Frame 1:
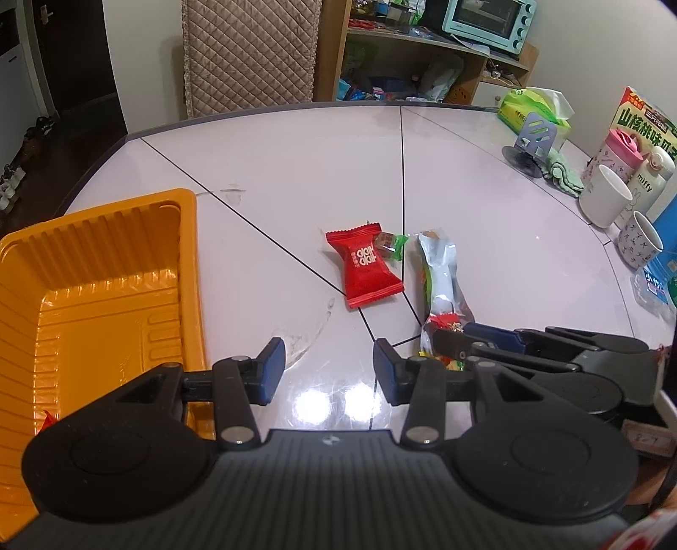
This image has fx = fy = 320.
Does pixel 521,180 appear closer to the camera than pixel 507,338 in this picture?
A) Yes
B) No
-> B
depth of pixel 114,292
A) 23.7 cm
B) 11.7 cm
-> A
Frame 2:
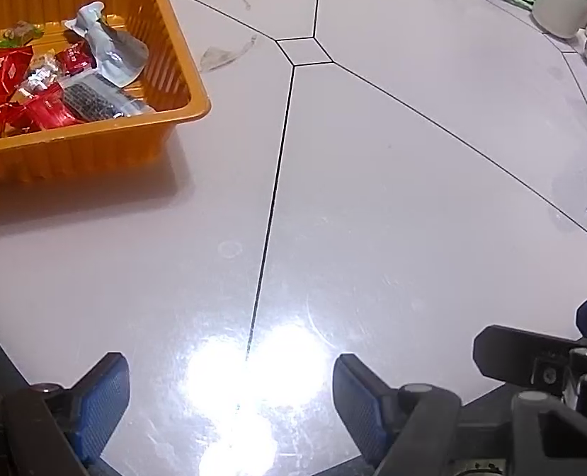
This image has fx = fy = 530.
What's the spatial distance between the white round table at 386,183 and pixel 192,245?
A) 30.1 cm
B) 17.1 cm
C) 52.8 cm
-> B
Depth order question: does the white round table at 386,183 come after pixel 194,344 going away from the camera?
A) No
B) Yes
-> B
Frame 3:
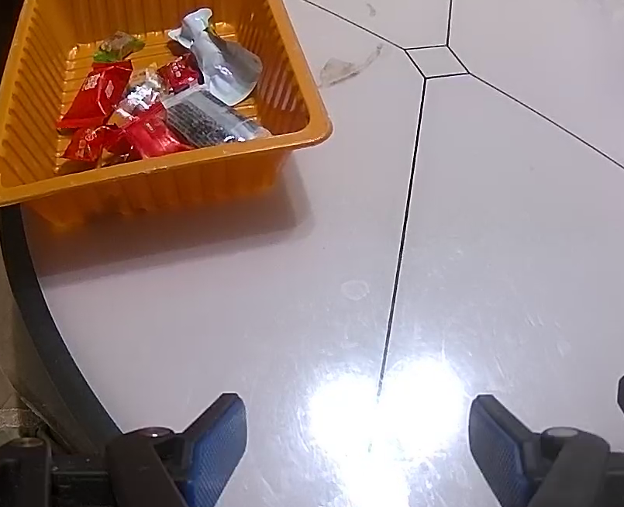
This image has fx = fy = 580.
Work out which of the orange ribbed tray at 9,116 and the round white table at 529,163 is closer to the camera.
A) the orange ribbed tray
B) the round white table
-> A
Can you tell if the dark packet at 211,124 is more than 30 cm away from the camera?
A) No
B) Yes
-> B
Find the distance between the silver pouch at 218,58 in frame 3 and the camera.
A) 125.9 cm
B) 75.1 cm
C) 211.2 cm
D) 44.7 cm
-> D
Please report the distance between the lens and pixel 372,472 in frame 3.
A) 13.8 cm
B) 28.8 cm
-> B
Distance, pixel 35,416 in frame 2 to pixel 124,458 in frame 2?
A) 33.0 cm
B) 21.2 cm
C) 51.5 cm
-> B
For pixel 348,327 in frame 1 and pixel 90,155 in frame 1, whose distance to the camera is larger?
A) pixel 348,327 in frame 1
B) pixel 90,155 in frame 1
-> B
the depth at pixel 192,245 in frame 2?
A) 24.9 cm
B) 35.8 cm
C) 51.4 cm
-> B
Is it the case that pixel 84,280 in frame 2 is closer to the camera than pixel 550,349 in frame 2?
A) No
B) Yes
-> A
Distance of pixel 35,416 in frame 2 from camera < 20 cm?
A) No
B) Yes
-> B
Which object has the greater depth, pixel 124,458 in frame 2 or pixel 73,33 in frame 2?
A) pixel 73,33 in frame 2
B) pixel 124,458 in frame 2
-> A
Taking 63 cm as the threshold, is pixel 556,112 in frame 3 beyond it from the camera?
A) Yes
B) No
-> B
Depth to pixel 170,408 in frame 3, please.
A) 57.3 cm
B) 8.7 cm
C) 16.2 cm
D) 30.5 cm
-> D
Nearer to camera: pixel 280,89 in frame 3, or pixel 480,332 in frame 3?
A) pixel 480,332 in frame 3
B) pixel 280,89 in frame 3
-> A
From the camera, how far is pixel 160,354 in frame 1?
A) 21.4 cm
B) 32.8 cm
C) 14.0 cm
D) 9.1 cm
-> A
